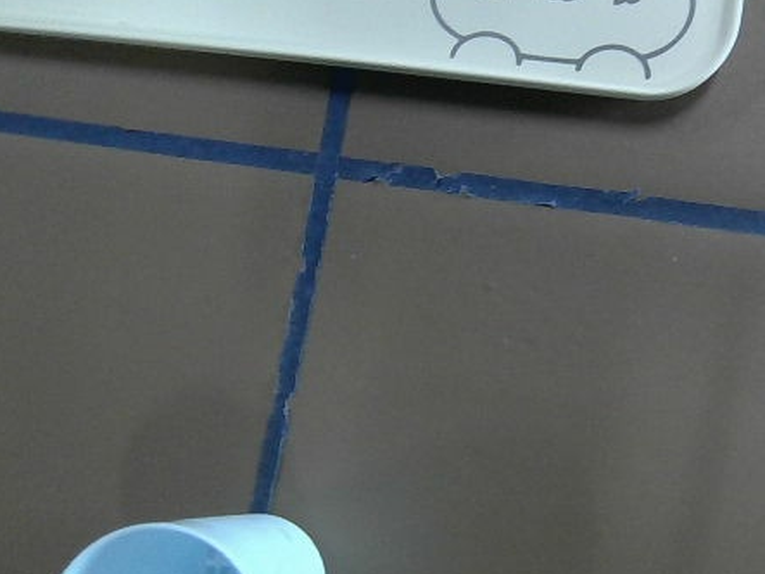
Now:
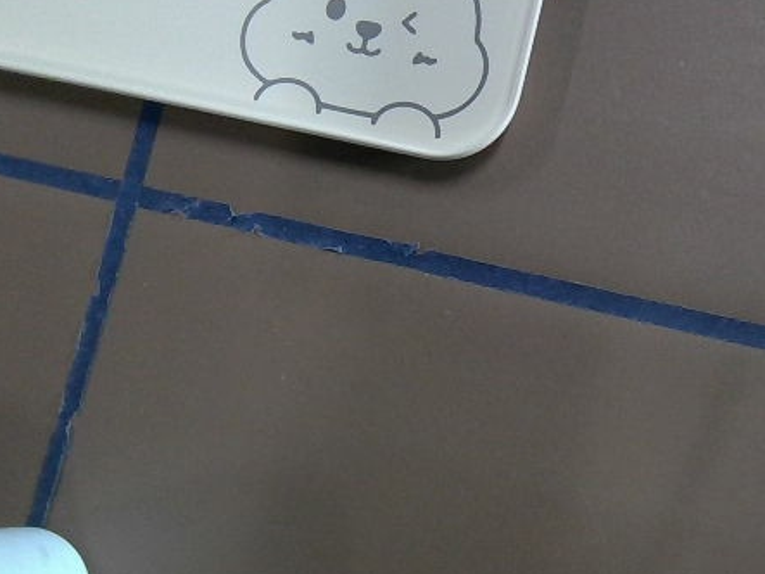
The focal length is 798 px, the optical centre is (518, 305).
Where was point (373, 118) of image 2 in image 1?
[577, 64]
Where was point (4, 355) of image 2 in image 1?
[213, 339]
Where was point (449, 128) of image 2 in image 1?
[659, 67]
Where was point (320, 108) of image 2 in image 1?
[520, 59]
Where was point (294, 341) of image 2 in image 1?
[514, 302]
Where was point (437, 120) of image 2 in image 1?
[646, 59]
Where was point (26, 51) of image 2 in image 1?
[208, 28]
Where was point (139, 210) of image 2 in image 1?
[338, 181]
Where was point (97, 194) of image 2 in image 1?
[294, 169]
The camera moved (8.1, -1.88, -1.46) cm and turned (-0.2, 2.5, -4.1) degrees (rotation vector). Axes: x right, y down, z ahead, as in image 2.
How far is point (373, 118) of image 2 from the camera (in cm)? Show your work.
Same point in image 1: (577, 64)
Lens distortion: small
With the camera's turn undone = (577, 64) rotated by (0.2, -2.5, 4.1) degrees = (559, 65)
Parallax in x = 559 - 373 = 186 px
Pixels from centre = 559 - 518 = 41 px
Depth = (focal length * move right - pixels from centre * move ahead) / parallax = (798 * 8.1 - 41 * (-1.46)) / 186 = (6463.8 - (-59.86)) / 186 = 6523.66 / 186 = 35.1 cm
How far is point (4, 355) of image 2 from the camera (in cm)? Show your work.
Same point in image 1: (213, 339)
Lens distortion: small
With the camera's turn undone = (213, 339) rotated by (0.2, -2.5, 4.1) degrees = (171, 313)
Parallax in x = 171 - 4 = 167 px
Pixels from centre = 171 - 518 = -347 px
Depth = (focal length * move right - pixels from centre * move ahead) / parallax = (798 * 8.1 - (-347) * (-1.46)) / 167 = (6463.8 - 506.62) / 167 = 5957.18 / 167 = 35.7 cm
